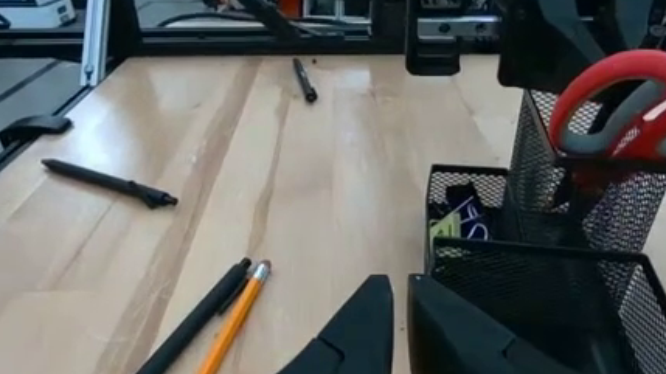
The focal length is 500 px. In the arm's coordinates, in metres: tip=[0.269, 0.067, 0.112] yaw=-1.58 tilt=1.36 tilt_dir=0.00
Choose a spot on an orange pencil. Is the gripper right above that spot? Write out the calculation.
Orange pencil: at (246, 300)
Going straight down, the gripper lands: below the picture
Error right in the picture ~ -0.071 m
Error up in the picture ~ 0.126 m
Picture right, in the arm's axes = (cos(yaw), sin(yaw)) = (cos(-1.58), sin(-1.58)) = (-0.009, -1.000)
Picture up, in the arm's axes = (-sin(yaw), cos(yaw)) = (1.000, -0.009)
Move = error right * picture right + error up * picture up = -0.071 * (-0.009, -1.000) + 0.126 * (1.000, -0.009) = (0.127, 0.070) m
Target = tip + move = (0.269, 0.067) + (0.127, 0.070) = (0.396, 0.137) m
Length of the move = sqrt(0.127**2 + 0.070**2) = 0.145 m
Lined up (within 0.02 m)? 0.145 >= 0.02, so no
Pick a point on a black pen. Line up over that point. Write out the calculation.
Black pen: at (152, 197)
Going straight down, the gripper lands: below the picture
Error right in the picture ~ -0.158 m
Error up in the picture ~ 0.232 m
Picture right, in the arm's axes = (cos(yaw), sin(yaw)) = (cos(-1.58), sin(-1.58)) = (-0.009, -1.000)
Picture up, in the arm's axes = (-sin(yaw), cos(yaw)) = (1.000, -0.009)
Move = error right * picture right + error up * picture up = -0.158 * (-0.009, -1.000) + 0.232 * (1.000, -0.009) = (0.233, 0.156) m
Target = tip + move = (0.269, 0.067) + (0.233, 0.156) = (0.502, 0.223) m
Length of the move = sqrt(0.233**2 + 0.156**2) = 0.280 m
Already lined up (within 0.02 m)? 0.280 >= 0.02, so no
